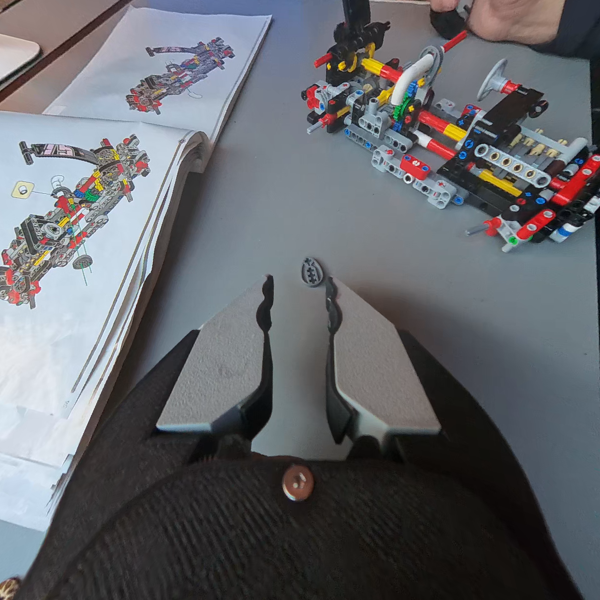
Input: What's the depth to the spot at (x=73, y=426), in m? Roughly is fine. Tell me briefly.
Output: The spot at (x=73, y=426) sits 0.13 m from the camera.
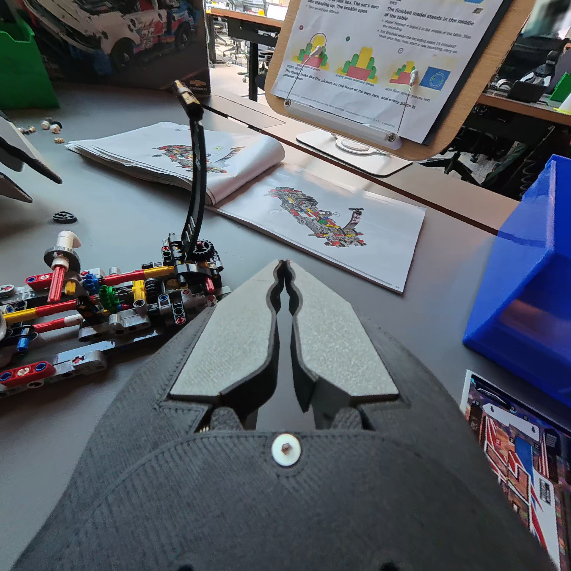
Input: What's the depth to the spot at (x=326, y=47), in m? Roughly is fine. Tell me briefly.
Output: The spot at (x=326, y=47) sits 0.39 m from the camera.
